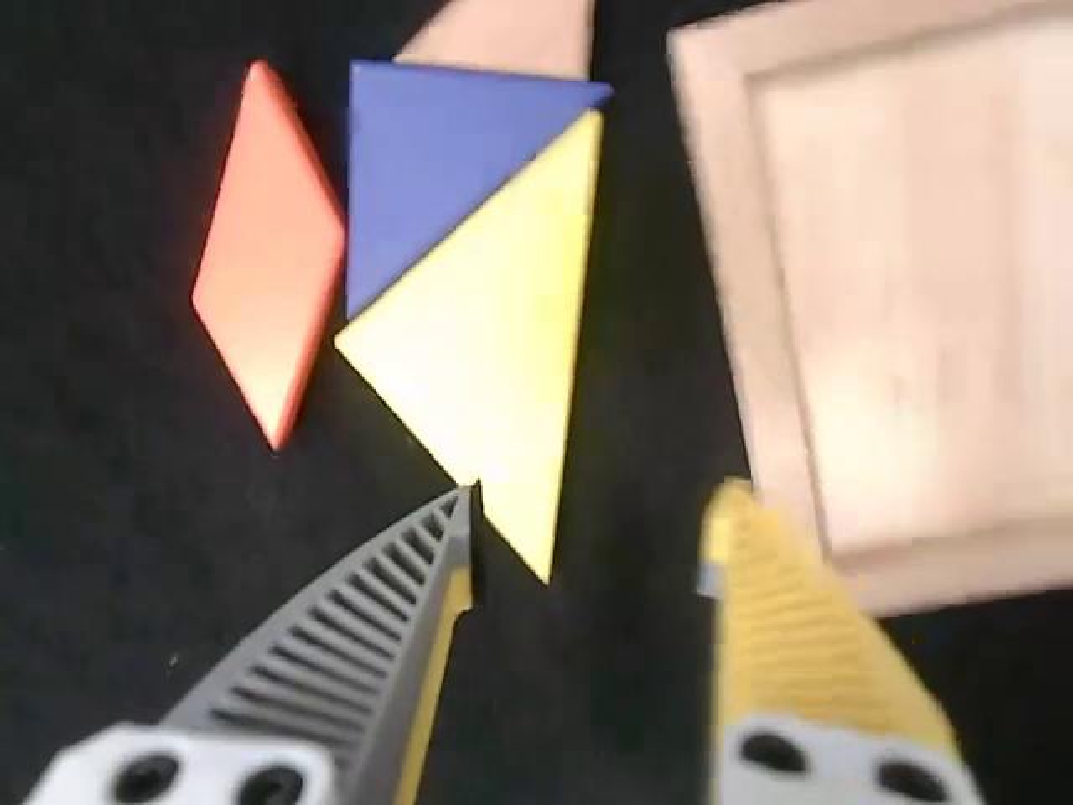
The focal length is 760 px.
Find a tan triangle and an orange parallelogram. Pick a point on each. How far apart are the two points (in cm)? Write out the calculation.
Tan triangle: pixel (512, 34), depth ≈ 13.5 cm
Orange parallelogram: pixel (270, 277), depth ≈ 15.1 cm
Gap in the image plane ≈ 6.3 cm
Depth gap = 15.1 - 13.5 = 1.6 cm
Total distance = √(gap in the image plane² + depth gap²) = √(6.3² + 1.6²) = 6.5 cm
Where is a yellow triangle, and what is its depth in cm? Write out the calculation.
Position in the image: (495, 359)
Opposite edges: (351, 322), (576, 347)
Apparent size = √((576 - 351)² + (347 - 322)²) = 226 px
Actual size ≈ 4.6 cm
Distance from the camera = focal length · actual size / apparent size = 760 · 4.6 / 226 = 15.5 cm
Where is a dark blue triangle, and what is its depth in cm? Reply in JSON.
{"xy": [428, 168], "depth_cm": 14.3}
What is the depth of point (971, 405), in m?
0.154
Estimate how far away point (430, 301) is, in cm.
15.1
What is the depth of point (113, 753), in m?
0.070
